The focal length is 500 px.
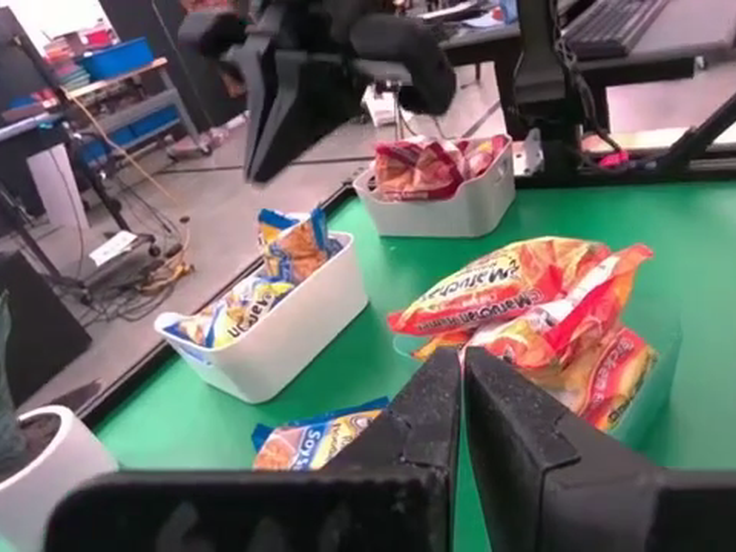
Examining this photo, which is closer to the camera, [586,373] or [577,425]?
[577,425]

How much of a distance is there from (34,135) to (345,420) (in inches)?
135.08

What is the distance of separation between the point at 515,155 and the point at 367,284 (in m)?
0.33

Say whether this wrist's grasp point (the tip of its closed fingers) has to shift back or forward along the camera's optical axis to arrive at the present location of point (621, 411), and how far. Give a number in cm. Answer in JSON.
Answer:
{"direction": "forward", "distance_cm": 18.8}

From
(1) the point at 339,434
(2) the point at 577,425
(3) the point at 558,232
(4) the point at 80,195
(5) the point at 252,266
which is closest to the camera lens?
(2) the point at 577,425

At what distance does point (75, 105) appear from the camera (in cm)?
292.9

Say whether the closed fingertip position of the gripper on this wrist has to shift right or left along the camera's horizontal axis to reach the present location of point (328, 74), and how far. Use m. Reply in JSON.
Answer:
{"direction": "left", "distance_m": 0.042}

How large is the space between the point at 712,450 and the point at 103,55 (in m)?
5.22

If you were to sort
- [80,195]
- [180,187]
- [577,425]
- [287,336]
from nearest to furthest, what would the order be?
1. [577,425]
2. [287,336]
3. [80,195]
4. [180,187]

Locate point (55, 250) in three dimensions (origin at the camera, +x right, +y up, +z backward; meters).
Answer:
(-2.148, 0.174, -3.637)

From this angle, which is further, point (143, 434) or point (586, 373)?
point (143, 434)

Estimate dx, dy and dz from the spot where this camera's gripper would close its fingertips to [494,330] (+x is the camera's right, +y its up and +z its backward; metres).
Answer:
(0.062, -0.015, -0.209)

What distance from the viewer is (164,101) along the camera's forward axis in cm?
512.7

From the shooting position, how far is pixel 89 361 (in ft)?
8.46

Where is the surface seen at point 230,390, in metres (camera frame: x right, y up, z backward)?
(-0.134, -0.113, -0.505)

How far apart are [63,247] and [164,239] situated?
0.72 metres

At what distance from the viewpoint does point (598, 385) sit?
0.29 meters

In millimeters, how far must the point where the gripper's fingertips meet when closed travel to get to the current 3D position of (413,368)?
364

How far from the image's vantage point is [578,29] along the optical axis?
961 millimetres

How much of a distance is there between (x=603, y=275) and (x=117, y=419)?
51.7 centimetres

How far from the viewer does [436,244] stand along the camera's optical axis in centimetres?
64.6

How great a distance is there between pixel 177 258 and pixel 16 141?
1.06 meters

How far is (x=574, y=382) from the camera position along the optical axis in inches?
11.53

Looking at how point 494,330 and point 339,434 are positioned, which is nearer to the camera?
point 494,330

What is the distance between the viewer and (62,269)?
338.5cm

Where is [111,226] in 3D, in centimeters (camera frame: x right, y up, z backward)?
(-190.2, 37.1, -388.7)

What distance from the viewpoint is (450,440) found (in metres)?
0.06
